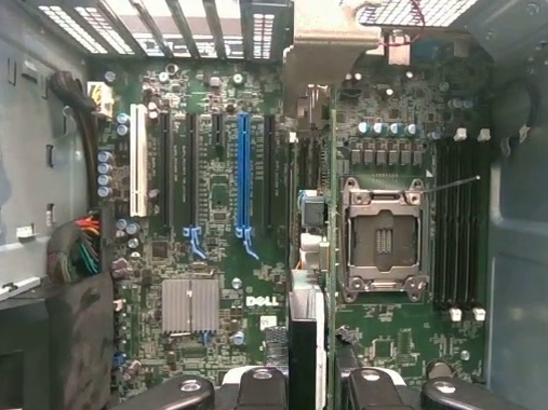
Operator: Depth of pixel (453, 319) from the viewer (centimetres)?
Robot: Approx. 33.6 cm.
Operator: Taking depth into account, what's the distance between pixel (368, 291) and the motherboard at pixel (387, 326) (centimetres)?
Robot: Approx. 3.5 cm.
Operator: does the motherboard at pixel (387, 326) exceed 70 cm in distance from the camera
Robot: No.
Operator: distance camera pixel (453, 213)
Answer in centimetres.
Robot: Approx. 35.0 cm.
